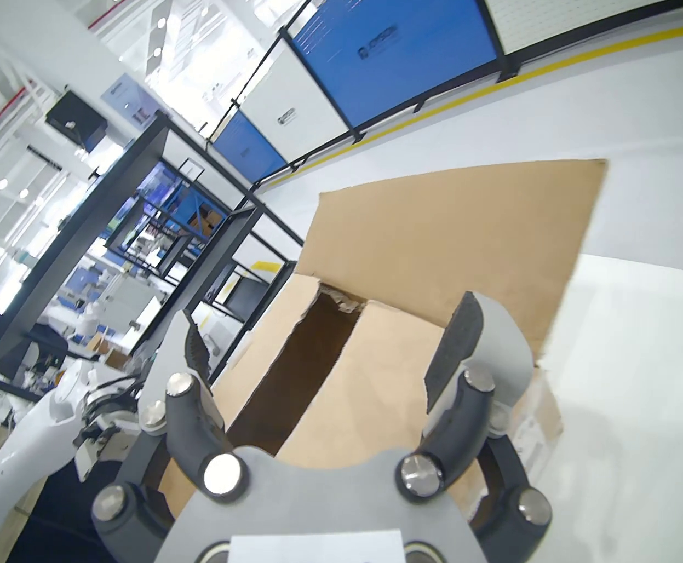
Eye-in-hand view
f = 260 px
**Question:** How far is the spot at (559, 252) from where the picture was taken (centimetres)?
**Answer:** Measured from the camera, the spot at (559, 252) is 14.5 centimetres away.

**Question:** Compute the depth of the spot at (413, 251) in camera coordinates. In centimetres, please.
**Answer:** Seen from the camera, the spot at (413, 251) lies at a depth of 23.0 centimetres.

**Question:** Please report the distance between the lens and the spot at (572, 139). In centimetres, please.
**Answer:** The camera sees the spot at (572, 139) at a depth of 113.2 centimetres.

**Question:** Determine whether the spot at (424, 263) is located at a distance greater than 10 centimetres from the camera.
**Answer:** Yes.

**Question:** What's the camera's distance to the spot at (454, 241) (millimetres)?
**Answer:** From the viewpoint of this photo, the spot at (454, 241) is 202 millimetres away.

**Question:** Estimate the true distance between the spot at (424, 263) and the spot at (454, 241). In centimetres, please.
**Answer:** Taking depth into account, the spot at (424, 263) and the spot at (454, 241) are 2.9 centimetres apart.

